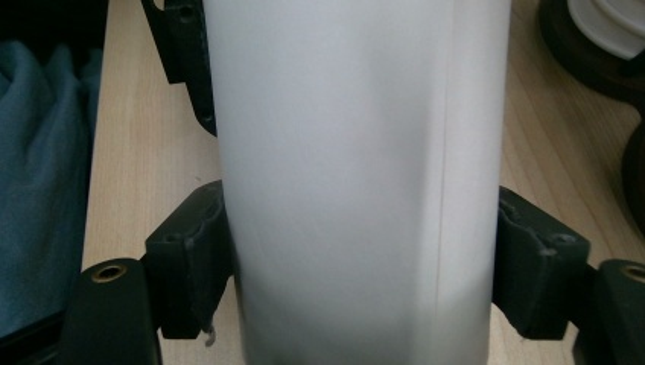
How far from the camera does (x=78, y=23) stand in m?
0.250

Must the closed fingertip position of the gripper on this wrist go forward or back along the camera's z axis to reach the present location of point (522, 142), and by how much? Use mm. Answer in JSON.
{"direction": "forward", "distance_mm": 55}

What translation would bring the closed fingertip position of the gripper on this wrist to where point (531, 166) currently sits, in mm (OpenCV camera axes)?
(95, -14, 50)

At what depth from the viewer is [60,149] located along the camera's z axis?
18.2 cm

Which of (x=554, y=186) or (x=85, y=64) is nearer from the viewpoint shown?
(x=554, y=186)

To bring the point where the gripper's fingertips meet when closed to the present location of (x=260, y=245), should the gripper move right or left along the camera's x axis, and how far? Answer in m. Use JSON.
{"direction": "left", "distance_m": 0.021}

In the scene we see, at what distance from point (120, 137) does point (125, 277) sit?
160mm

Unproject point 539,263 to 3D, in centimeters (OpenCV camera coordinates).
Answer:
(4.3, 1.6, 6.4)

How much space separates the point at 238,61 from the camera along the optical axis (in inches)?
2.38

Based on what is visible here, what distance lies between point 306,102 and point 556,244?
0.179 feet

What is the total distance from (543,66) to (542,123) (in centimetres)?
3.6

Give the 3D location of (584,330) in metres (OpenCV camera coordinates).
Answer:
(0.050, 0.029, 0.063)

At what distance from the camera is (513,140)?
6.61 inches

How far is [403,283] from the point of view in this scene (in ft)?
0.201

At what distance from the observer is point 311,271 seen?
64 millimetres

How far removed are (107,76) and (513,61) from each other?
24.2 centimetres

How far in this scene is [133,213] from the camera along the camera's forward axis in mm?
175

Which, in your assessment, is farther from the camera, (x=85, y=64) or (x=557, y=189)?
(x=85, y=64)

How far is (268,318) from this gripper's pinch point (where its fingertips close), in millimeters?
51

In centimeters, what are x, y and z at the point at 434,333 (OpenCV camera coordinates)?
(2.2, 3.0, 6.4)

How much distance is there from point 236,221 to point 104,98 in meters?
0.183

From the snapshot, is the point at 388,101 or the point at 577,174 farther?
the point at 577,174

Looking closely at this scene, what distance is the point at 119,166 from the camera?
18.5cm

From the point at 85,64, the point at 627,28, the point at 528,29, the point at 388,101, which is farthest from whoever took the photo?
the point at 85,64

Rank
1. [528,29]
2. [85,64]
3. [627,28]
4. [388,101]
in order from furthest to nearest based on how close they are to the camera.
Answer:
1. [85,64]
2. [528,29]
3. [627,28]
4. [388,101]

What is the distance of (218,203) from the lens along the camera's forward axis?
7.9 cm

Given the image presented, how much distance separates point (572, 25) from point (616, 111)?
0.050 metres
